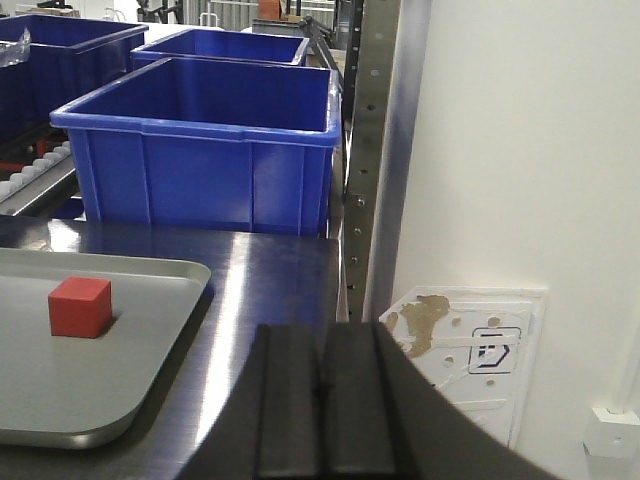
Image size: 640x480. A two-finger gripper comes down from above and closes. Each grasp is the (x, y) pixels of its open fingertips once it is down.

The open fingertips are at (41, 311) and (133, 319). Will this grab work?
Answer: Yes

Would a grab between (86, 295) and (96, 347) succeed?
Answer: Yes

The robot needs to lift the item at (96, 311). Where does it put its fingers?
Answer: [[47, 317], [118, 322]]

